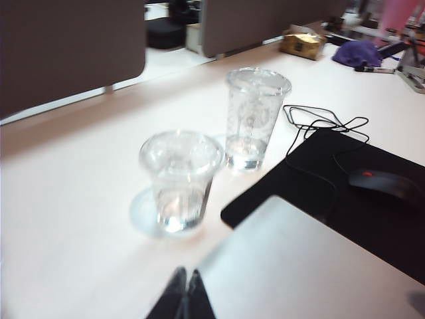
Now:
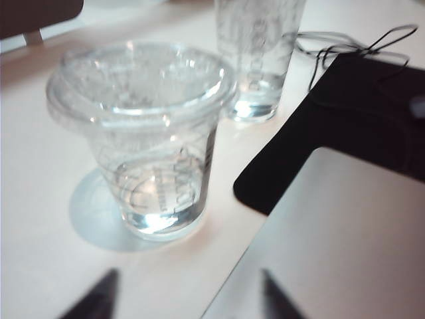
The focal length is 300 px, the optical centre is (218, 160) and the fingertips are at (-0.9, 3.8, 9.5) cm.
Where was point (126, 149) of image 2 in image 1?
[167, 184]
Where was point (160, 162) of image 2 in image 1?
[182, 192]
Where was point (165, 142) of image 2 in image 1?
[186, 186]
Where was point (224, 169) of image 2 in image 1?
[218, 200]
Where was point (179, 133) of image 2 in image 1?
[193, 183]
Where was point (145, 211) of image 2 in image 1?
[170, 216]
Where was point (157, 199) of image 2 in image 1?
[178, 212]
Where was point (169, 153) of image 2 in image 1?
[187, 189]
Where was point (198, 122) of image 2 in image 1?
[203, 178]
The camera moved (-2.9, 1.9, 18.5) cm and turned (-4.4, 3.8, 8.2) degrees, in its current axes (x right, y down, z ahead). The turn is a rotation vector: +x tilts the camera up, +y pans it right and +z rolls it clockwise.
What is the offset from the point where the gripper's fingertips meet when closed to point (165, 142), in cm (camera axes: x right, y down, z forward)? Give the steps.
Same point in image 1: (186, 186)
Lens distortion: small
With the camera's turn undone = (186, 186) rotated by (4.4, -3.8, -8.2) degrees = (168, 169)
Shift in y = 169 - 142 = 27 px
Pixels from centre = 169 - 160 = 9 px
Depth = (focal length · move down - pixels from centre · move ahead) / shift = (300 · 1.9 - 9 · 18.5) / 27 = (570 - 166.5) / 27 = 403.5 / 27 = 14.9 cm
Right of the camera = (x - centre x) · depth / focal length = (165 - 218) · 14.9 / 300 = -2.6 cm
Down from the camera = (y - centre y) · depth / focal length = (142 - 160) · 14.9 / 300 = -0.9 cm
From the fingertips = (right, down, depth) - fingertips = (-2.6, -0.9, 14.9) - (-0.9, 3.8, 9.5) = (-1.7, -4.7, 5.4) cm
Is that point where the fingertips would close? no
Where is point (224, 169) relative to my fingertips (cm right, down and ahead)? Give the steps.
Same point in image 1: (218, 200)
Lens distortion: small
With the camera's turn undone = (218, 200) rotated by (4.4, -3.8, -8.2) degrees = (202, 178)
Shift in x = 202 - 224 = -22 px
Pixels from centre = 202 - 218 = -16 px
Depth = (focal length · move right - pixels from centre · move ahead) / shift = (300 · (-2.9) - (-16) · 18.5) / (-22) = (-870 - (-296)) / (-22) = -574 / (-22) = 26.1 cm
Right of the camera = (x - centre x) · depth / focal length = (224 - 218) · 26.1 / 300 = 0.5 cm
Down from the camera = (y - centre y) · depth / focal length = (169 - 160) · 26.1 / 300 = 0.8 cm
From the fingertips = (right, down, depth) - fingertips = (0.5, 0.8, 26.1) - (-0.9, 3.8, 9.5) = (1.4, -3.0, 16.6) cm
Is that point where the fingertips would close? no
